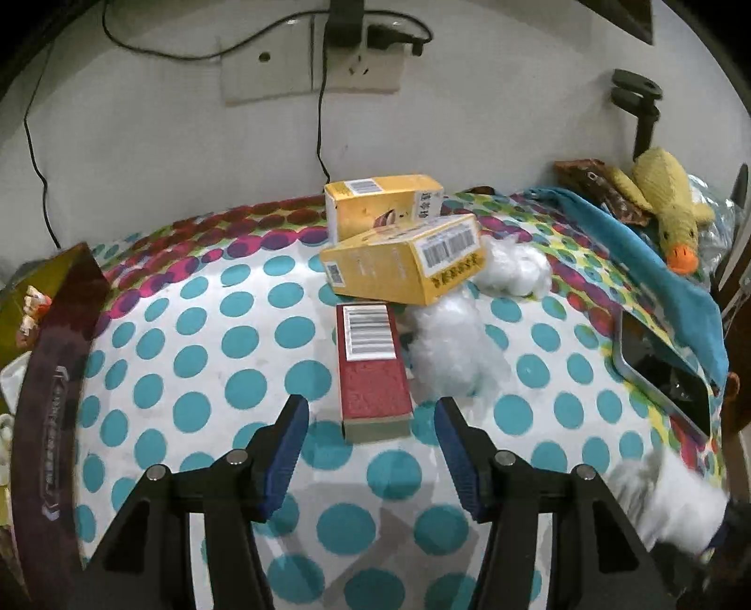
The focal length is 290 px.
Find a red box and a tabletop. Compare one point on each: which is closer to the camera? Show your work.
Red box: at (371, 371), depth: about 11.8 cm
Tabletop: at (197, 357), depth: about 15.1 cm
Depths: 11.8 < 15.1
Answer: red box
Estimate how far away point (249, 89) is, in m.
0.184
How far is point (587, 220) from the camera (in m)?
0.274
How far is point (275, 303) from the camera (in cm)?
18.2
